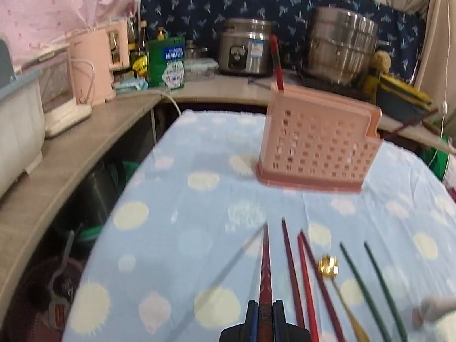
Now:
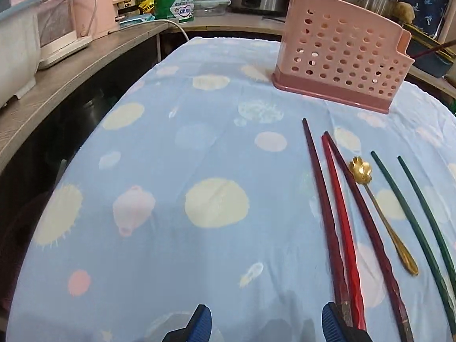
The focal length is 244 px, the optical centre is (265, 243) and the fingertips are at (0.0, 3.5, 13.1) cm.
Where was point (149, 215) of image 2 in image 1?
[168, 318]
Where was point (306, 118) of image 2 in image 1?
[285, 218]
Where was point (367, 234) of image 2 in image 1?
[330, 323]
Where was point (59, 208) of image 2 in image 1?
[90, 302]
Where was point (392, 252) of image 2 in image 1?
[350, 334]
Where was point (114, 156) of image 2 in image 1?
[130, 260]
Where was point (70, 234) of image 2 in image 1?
[105, 327]
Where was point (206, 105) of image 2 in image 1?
[201, 208]
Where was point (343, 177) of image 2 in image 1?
[313, 275]
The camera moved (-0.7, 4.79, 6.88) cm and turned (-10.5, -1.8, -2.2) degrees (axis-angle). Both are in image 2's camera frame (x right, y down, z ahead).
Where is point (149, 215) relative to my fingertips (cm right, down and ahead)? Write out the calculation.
In image 1: (168, 318)
Lens distortion: too large to triangulate
Depth by eye ~ 16.2 cm
Right of the camera ~ -8.4 cm
Down from the camera ~ -2.0 cm
From the fingertips = (right, down, depth) - fingertips = (-8.4, -2.0, 16.2) - (0.0, 3.5, 13.1) = (-8.4, -5.5, 3.1) cm
Between the fingers? no
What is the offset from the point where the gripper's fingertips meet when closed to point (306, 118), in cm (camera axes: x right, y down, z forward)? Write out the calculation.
In image 1: (285, 218)
Lens distortion: too large to triangulate
Depth by eye ~ 24.7 cm
Right of the camera ~ 4.6 cm
Down from the camera ~ -14.1 cm
From the fingertips = (right, down, depth) - fingertips = (4.6, -14.1, 24.7) - (0.0, 3.5, 13.1) = (4.6, -17.6, 11.6) cm
Between the fingers? no
